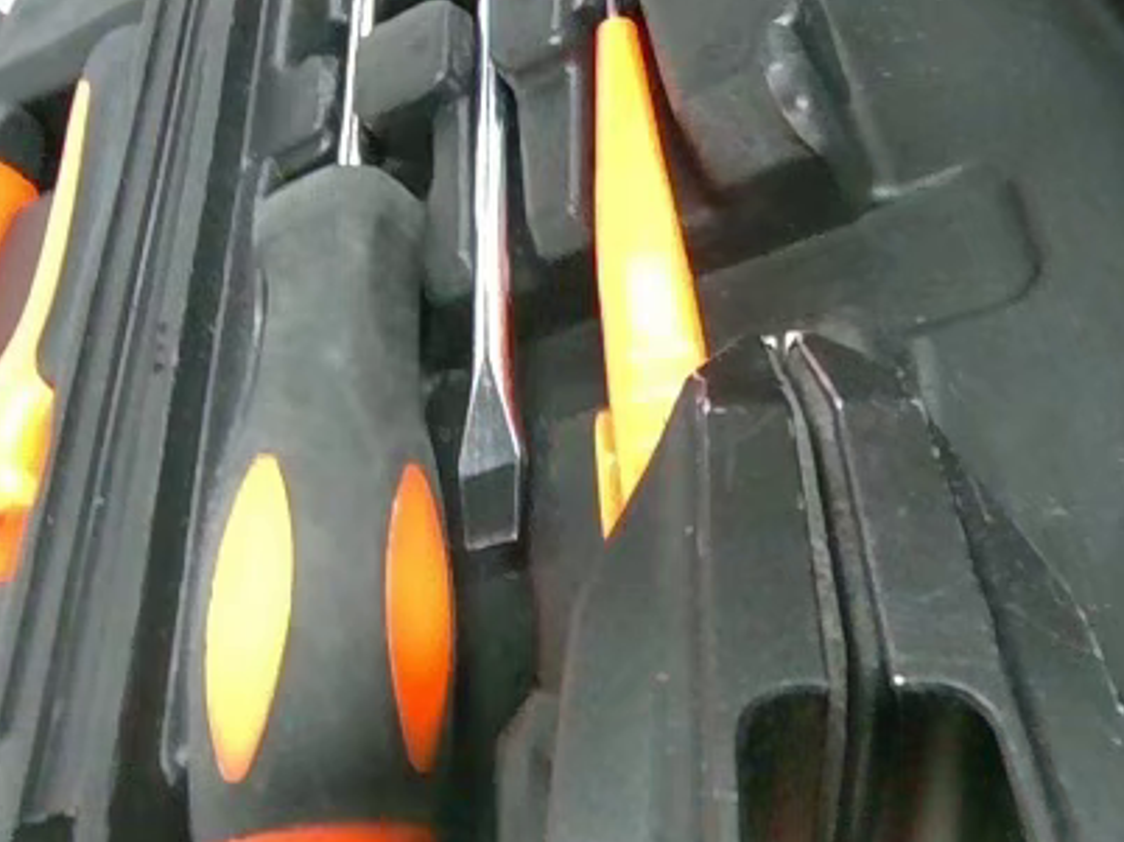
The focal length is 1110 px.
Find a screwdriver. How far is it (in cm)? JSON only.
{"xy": [317, 650], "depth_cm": 9.9}
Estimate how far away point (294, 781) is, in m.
0.093
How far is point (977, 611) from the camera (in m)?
0.063
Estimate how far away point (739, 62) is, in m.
0.125
